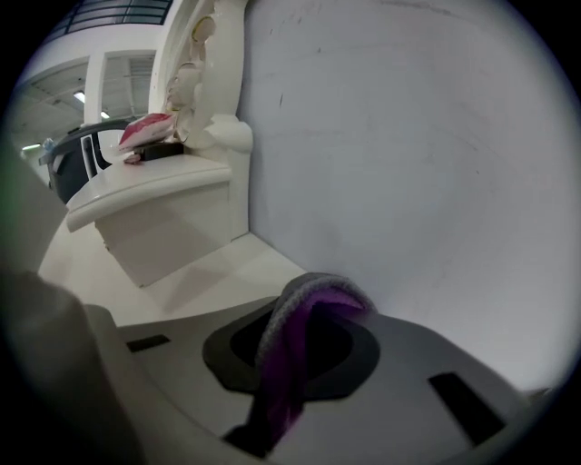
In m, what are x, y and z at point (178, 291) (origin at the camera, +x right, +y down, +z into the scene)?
(-0.103, 0.054, 0.097)

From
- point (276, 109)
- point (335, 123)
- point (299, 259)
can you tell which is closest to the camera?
point (335, 123)

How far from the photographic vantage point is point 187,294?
0.097 m

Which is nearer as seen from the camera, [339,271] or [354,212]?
[354,212]

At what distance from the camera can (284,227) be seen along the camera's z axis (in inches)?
5.45

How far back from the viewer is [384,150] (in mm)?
63

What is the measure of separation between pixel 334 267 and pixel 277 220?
73 millimetres

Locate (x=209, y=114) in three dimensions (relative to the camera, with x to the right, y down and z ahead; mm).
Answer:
(-80, -111, 96)

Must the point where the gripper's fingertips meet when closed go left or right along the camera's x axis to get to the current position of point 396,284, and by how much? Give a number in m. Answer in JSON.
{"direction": "right", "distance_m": 0.084}

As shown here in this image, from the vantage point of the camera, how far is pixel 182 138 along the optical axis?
5.32 inches

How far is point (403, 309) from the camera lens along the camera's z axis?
8.6 centimetres

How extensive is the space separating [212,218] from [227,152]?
0.065m

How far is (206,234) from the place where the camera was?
127 millimetres

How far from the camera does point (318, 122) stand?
0.263 ft

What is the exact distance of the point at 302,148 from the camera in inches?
3.75

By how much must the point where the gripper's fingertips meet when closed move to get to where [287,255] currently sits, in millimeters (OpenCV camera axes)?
(1, -26, 45)

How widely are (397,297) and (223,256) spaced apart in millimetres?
168

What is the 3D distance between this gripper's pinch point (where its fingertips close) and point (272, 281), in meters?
0.025

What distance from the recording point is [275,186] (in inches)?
4.95

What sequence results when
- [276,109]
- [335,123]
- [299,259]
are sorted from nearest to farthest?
[335,123] < [276,109] < [299,259]

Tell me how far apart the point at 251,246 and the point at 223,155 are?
10.2cm

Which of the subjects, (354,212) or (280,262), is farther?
(280,262)

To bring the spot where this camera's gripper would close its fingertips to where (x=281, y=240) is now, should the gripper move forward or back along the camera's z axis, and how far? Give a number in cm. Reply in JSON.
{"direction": "forward", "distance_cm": 4.2}

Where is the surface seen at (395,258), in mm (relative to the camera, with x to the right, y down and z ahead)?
(70, 18, 80)

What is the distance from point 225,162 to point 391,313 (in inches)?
7.90

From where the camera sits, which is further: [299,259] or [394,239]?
[299,259]
